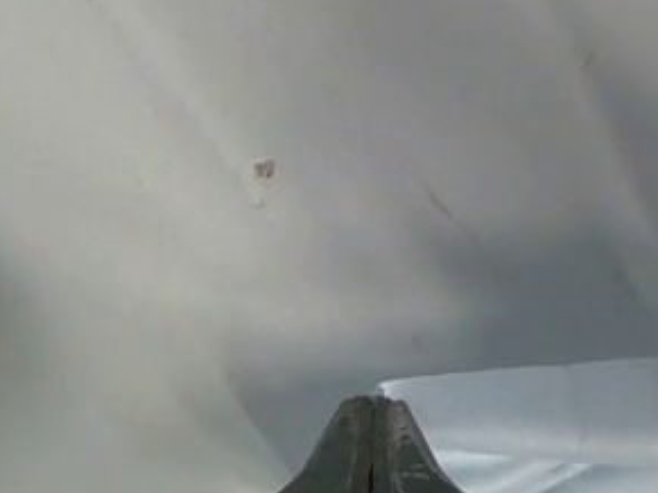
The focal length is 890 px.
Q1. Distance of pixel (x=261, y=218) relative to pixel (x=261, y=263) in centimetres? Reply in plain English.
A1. Roughly 0.9 cm.

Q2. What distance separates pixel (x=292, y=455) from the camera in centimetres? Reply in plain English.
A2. The depth is 18.0 cm.

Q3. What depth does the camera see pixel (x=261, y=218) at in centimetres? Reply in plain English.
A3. The camera is 18.1 cm from pixel (x=261, y=218).

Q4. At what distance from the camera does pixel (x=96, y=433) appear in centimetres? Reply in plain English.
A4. I'd estimate 17.6 cm.

